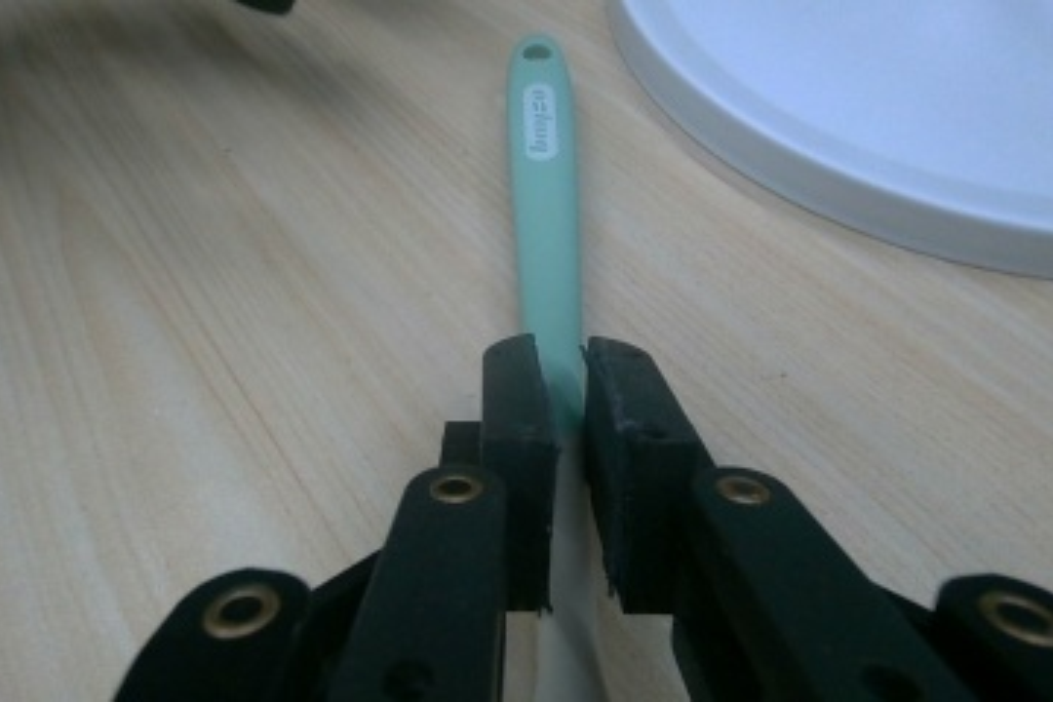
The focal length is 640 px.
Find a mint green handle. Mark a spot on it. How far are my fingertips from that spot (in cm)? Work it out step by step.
Where the fingertips would meet: at (555, 387), depth: about 11.2 cm
Mint green handle: at (539, 86), depth: about 13.6 cm
Ahead = object depth - fingertip depth = 13.6 - 11.2 = 2.4 cm
Right of the fingertips: about -0.1 cm
Down from the fingertips: about -6.3 cm
Distance = sqrt(ahead^2 + right^2 + down^2) = sqrt(2.4^2 + (-0.1)^2 + (-6.3)^2) = 6.7 cm
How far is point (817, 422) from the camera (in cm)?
11.8
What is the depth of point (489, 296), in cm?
13.6
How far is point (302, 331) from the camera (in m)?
0.134
